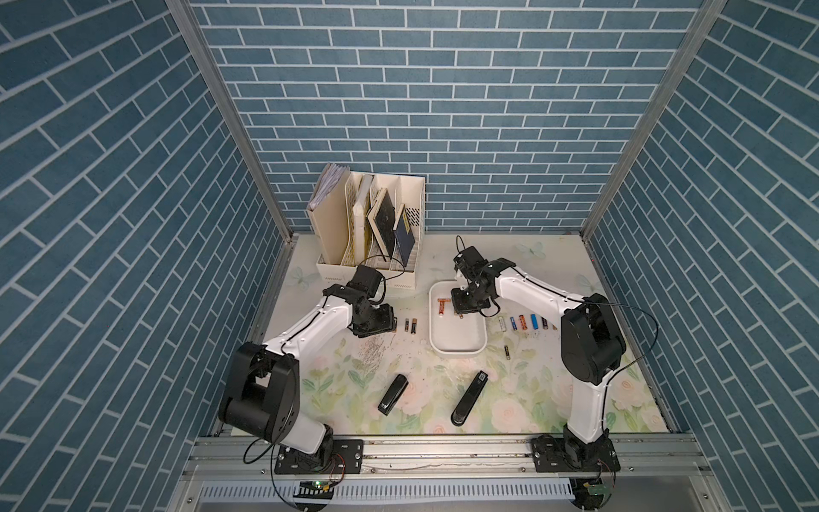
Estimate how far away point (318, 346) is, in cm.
53.7
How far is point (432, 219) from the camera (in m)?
1.239
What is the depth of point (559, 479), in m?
0.727
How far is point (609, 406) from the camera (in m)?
0.833
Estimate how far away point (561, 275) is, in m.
1.108
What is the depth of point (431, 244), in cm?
119.6
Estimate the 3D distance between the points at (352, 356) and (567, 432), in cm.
57.8
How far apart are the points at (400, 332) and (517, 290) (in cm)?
45.7
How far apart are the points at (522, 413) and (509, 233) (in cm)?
70.0
